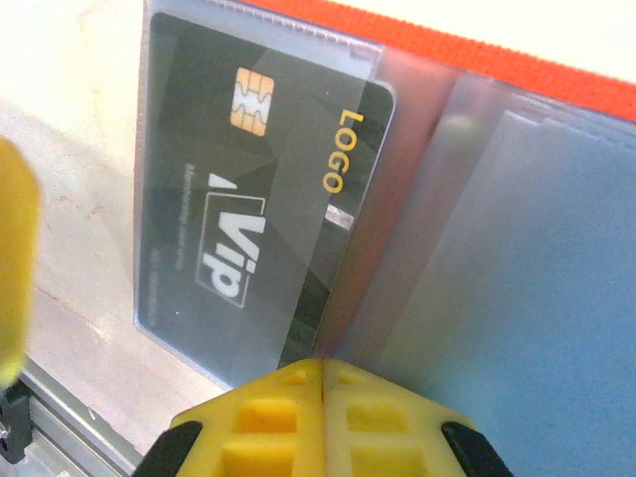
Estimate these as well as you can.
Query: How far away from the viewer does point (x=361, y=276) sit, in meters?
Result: around 0.087 meters
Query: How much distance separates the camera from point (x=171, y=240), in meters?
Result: around 0.111 meters
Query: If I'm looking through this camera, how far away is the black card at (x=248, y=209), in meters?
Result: around 0.094 meters
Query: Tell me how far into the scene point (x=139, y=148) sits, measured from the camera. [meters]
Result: around 0.105 meters
